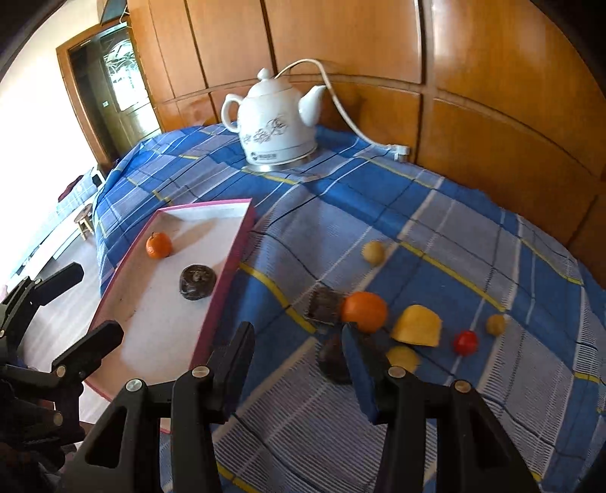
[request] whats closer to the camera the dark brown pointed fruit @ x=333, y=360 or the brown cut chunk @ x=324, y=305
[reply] dark brown pointed fruit
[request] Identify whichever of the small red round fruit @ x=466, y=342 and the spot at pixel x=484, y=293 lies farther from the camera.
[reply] spot at pixel x=484, y=293
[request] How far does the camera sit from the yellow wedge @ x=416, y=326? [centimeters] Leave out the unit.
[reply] 18.4
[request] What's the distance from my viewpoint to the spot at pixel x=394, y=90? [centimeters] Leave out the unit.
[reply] 32.6
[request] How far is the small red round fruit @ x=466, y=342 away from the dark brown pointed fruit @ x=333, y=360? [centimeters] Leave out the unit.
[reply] 13.2
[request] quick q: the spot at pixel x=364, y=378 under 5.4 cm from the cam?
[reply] No
